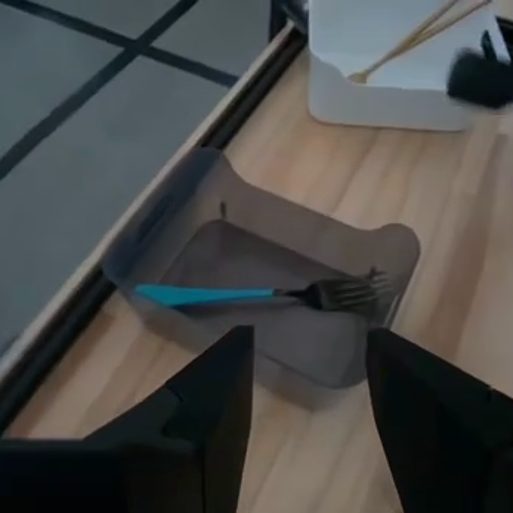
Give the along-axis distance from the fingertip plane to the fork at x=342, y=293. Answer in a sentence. The remaining forward travel before the fingers are even with the fork at x=342, y=293 is 277 mm.
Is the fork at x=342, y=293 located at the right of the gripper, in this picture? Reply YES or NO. YES
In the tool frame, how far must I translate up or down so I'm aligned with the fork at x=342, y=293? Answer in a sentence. In the tool frame, the vertical correction needed to align with the fork at x=342, y=293 is 101 mm down.
